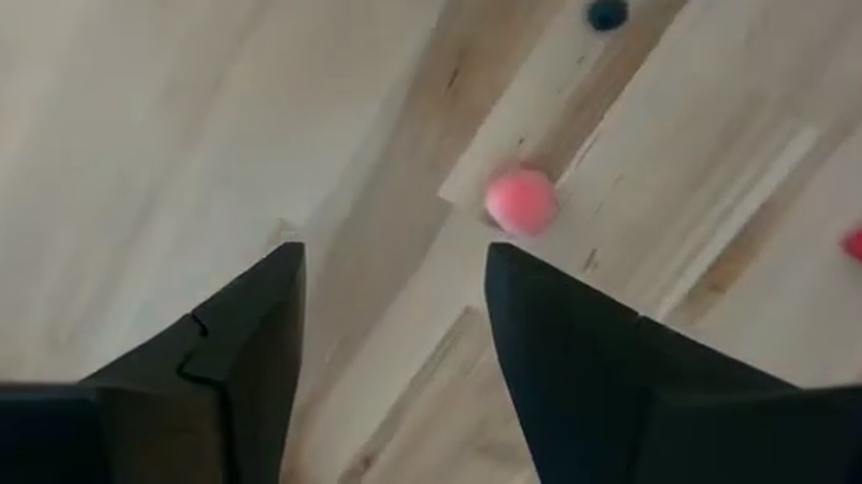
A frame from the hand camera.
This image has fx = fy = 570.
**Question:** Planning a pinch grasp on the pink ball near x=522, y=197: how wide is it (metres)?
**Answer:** Looks like 0.032 metres.

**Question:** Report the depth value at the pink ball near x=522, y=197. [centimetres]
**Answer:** About 25.6 centimetres.

